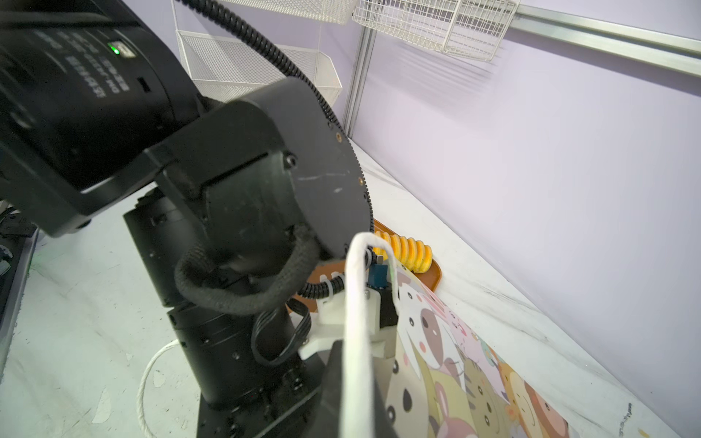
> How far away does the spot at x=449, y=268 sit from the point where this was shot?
49.7 cm.
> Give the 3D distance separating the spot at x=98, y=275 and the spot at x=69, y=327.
Just about 7.0 cm.
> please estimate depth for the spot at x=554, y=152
About 42.9 cm from the camera.
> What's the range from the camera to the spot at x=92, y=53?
The spot at x=92, y=53 sits about 8.9 cm away.
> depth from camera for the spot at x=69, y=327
It's 29.2 cm away.
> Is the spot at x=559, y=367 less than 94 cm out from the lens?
yes
